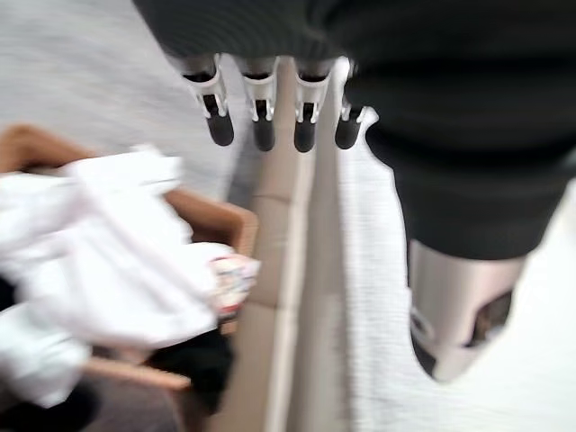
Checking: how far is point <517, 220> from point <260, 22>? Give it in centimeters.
7.2 centimeters
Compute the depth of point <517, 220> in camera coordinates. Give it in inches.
2.5 inches
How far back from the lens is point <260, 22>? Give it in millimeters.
61 millimeters
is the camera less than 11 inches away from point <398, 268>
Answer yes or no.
No
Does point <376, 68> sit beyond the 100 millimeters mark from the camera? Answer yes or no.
No
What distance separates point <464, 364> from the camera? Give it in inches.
3.7 inches
